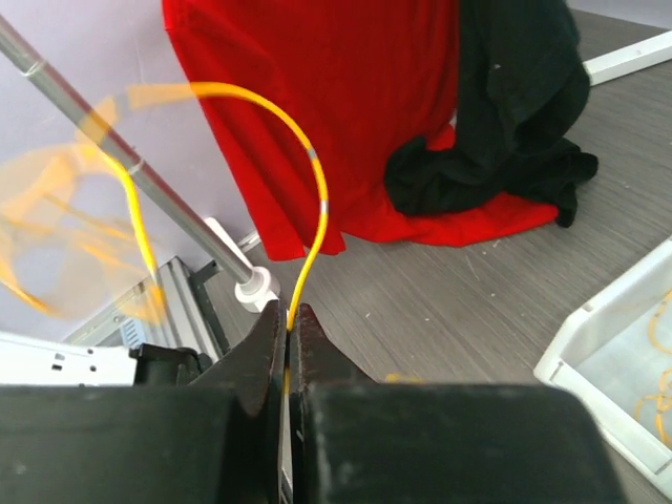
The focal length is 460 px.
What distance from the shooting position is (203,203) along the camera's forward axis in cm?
70.8

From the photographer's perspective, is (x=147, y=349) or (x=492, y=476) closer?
(x=492, y=476)

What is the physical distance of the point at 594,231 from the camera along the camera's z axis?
49.7 centimetres

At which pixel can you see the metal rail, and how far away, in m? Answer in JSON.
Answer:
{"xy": [69, 100], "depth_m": 0.359}

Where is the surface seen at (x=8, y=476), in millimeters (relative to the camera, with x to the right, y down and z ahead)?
(-22, 15, 29)

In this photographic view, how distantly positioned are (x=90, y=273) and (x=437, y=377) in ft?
1.76

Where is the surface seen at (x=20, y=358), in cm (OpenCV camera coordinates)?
(-26.4, 8.9, 35.4)

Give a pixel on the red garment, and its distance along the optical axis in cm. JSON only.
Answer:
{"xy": [329, 105], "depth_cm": 45.4}

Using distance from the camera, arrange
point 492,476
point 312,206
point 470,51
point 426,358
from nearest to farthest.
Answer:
point 492,476, point 470,51, point 312,206, point 426,358

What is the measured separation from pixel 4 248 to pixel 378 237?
1.674 ft

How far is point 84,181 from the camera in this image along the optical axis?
1.949 feet

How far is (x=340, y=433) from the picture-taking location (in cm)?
3.3

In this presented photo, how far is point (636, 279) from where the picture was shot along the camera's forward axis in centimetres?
37.7

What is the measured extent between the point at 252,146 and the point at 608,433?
0.35 m

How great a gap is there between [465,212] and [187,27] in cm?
37.2

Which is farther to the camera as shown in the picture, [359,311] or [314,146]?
[359,311]

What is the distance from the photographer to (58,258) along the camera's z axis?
63.5 cm

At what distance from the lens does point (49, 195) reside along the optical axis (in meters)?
0.58

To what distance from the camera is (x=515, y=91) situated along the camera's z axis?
30.2 centimetres
